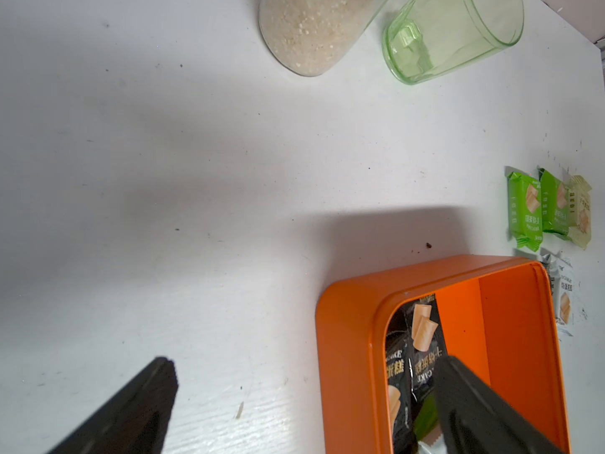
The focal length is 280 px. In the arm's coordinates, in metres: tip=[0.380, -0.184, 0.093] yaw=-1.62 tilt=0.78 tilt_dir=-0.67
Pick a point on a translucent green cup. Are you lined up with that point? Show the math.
Translucent green cup: at (460, 20)
Spot straight below the gripper: (238, 319)
Offset right in the image ≈ 0.119 m
Offset up in the image ≈ 0.175 m
Image right, in the arm's axes = (cos(yaw), sin(yaw)) = (cos(-1.62), sin(-1.62)) = (-0.049, -0.999)
Image up, in the arm's axes = (-sin(yaw), cos(yaw)) = (0.999, -0.049)
Move = offset right * image right + offset up * image up = 0.119 * (-0.049, -0.999) + 0.175 * (0.999, -0.049) = (0.169, -0.127) m
Target = tip + move = (0.380, -0.184) + (0.169, -0.127) = (0.549, -0.311) m
Length of the move = sqrt(0.169^2 + (-0.127)^2) = 0.211 m
Lined up (within 0.02 m)? 0.211 >= 0.02, so no
